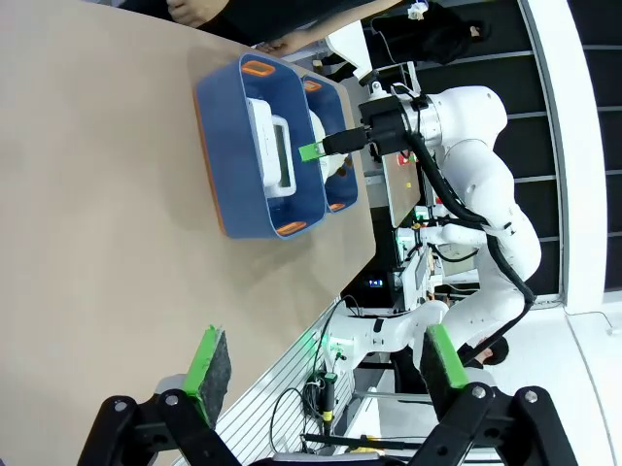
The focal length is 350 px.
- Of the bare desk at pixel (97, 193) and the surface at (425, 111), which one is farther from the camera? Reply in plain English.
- The surface at (425, 111) is the farther one.
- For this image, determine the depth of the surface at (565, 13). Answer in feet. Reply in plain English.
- I'd say 8.7 ft.
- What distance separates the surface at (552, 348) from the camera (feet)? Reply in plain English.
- That's 9.7 ft.
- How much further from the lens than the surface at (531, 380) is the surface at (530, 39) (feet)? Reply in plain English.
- Around 1.6 ft, I think.
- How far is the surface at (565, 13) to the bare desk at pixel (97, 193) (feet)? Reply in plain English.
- roughly 15.3 ft
